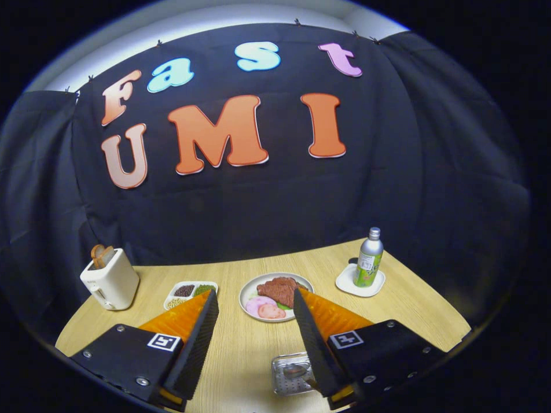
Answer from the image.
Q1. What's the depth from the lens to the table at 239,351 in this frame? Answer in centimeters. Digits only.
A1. 28.8

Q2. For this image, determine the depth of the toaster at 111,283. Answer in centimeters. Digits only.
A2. 36.3

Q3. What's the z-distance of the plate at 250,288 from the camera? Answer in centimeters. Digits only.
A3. 50.6

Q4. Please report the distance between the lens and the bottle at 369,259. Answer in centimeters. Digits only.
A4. 42.4

